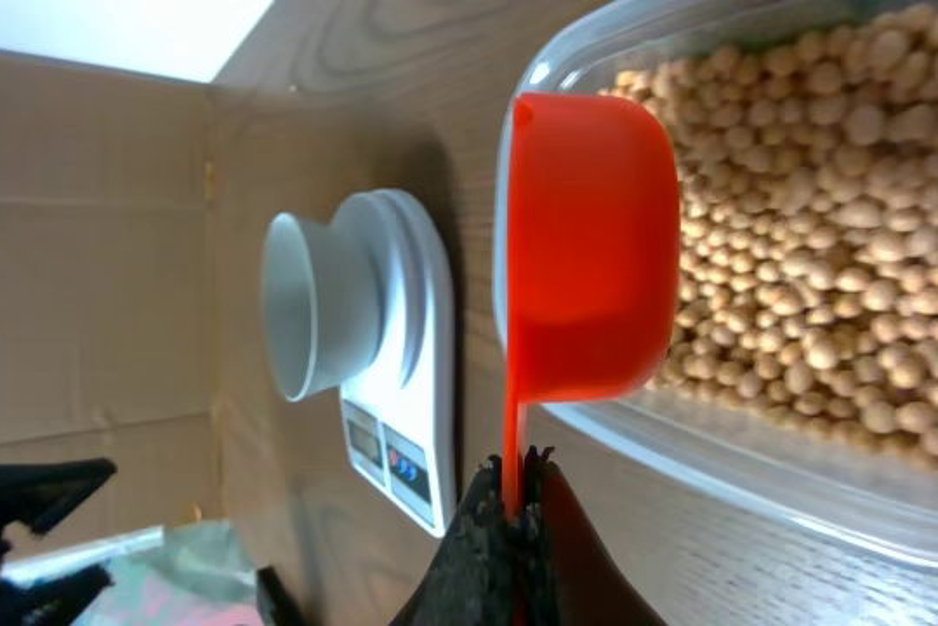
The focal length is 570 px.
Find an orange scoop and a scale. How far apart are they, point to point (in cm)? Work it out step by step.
Orange scoop: at (594, 197), depth ≈ 9.1 cm
Scale: at (396, 393), depth ≈ 36.8 cm
Offset across the image ≈ 11.1 cm
Depth offset = 36.8 - 9.1 = 27.7 cm
Total distance = sqrt(offset across the image^2 + depth offset^2) = sqrt(11.1^2 + 27.7^2) = 29.8 cm
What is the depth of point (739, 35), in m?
0.13
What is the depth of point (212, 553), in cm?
110.3
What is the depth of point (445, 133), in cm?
35.3
